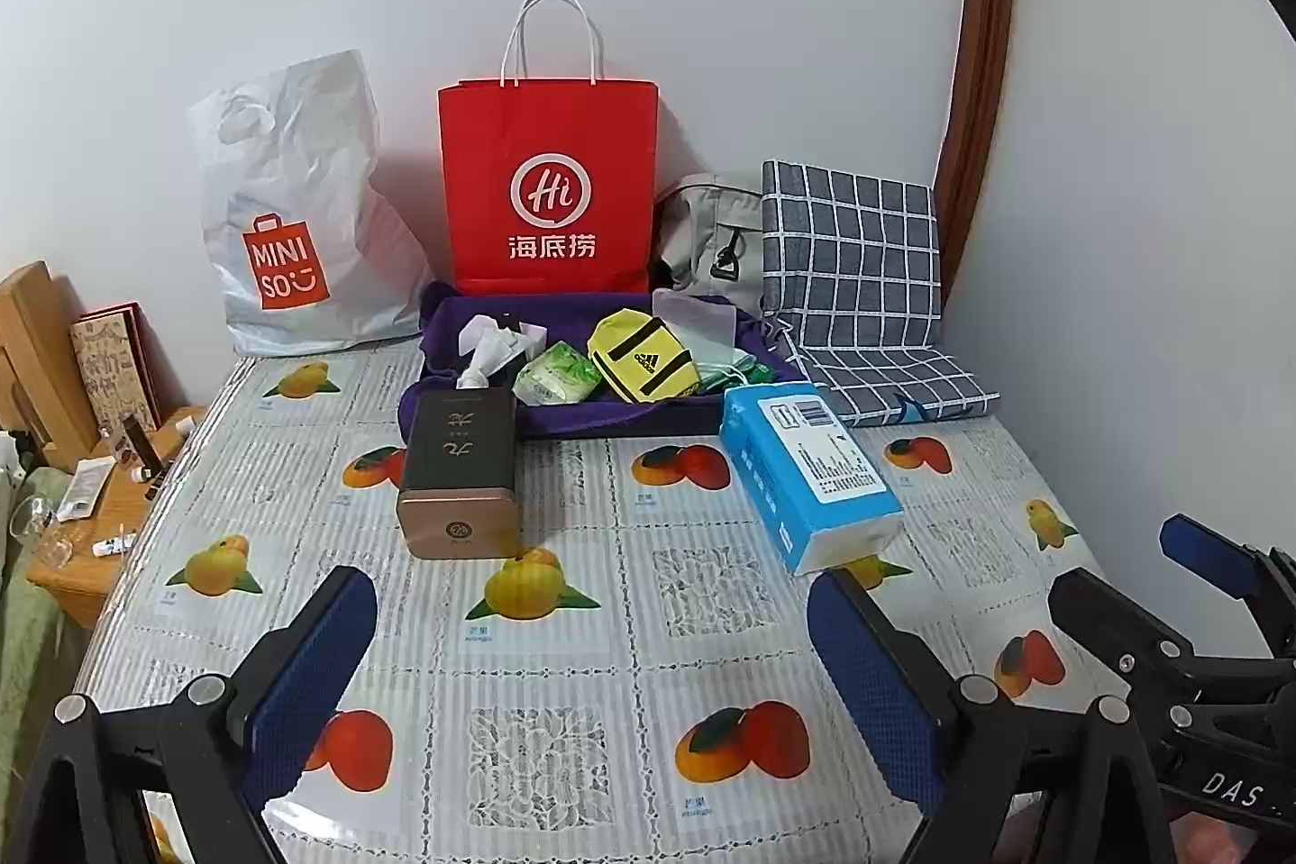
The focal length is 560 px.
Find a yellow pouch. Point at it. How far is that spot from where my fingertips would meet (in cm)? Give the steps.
Where the fingertips would meet: pixel (591, 564), depth ≈ 13.1 cm
Yellow pouch: pixel (643, 355), depth ≈ 51.7 cm
Forward = object depth − fingertip depth = 51.7 − 13.1 = 38.6 cm
Right of the fingertips ≈ 4.8 cm
Down from the fingertips ≈ -9.5 cm
Total distance = √(forward² + right² + down²) = √(38.6² + 4.8² + (-9.5)²) = 40.0 cm
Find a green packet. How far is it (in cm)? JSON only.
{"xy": [557, 374], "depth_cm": 50.7}
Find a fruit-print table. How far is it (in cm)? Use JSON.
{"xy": [547, 704], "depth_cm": 30.0}
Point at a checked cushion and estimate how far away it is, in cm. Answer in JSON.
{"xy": [857, 269], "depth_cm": 57.8}
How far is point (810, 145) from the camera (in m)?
0.651
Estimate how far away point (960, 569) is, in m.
0.370
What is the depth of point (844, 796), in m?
0.246
